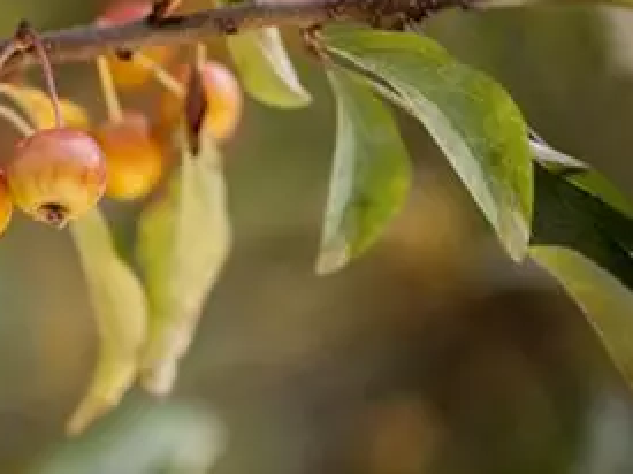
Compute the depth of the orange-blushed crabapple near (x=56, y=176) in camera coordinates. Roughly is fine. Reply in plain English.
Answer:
I'd estimate 0.35 meters.
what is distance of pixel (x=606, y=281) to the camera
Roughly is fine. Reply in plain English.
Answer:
Close to 0.35 meters.
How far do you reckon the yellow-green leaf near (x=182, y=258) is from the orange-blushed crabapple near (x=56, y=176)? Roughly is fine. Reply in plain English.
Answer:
0.08 meters or so.
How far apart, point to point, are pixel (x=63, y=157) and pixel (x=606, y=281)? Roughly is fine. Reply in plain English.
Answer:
Straight line: 0.07 meters.
